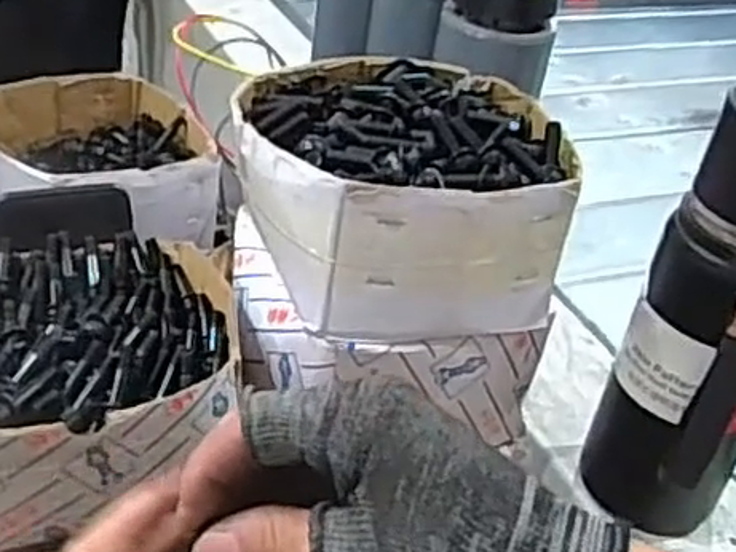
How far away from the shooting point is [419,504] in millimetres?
297

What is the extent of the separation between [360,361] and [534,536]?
0.584ft

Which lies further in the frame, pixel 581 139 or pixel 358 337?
pixel 581 139

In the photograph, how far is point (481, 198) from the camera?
437 mm

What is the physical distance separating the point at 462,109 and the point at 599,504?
22.9 cm

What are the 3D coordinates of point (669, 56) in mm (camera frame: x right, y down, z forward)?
(342, -248, 1148)

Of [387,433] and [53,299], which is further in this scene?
[53,299]

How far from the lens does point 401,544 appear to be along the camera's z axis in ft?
0.975

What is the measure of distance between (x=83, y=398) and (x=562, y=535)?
23.7 centimetres

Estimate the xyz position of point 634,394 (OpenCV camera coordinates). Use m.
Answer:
(0.134, 0.060, 0.499)

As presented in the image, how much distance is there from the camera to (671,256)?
47.3 cm

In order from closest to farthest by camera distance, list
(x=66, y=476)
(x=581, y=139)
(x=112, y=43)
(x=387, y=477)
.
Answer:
1. (x=387, y=477)
2. (x=66, y=476)
3. (x=581, y=139)
4. (x=112, y=43)

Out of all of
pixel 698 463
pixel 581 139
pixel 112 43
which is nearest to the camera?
pixel 698 463

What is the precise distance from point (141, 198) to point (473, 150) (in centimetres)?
24.9

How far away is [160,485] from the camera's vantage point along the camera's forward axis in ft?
1.131

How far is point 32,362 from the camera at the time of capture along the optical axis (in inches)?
17.92

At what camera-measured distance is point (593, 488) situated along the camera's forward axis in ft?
1.795

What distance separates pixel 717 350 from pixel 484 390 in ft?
0.375

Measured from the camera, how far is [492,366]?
49.3 centimetres

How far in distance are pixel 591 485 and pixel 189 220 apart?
0.321 m

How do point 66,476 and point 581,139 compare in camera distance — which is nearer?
point 66,476

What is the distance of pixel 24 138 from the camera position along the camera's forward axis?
0.730 metres

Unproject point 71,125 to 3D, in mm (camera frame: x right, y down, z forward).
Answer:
(-223, -113, 748)
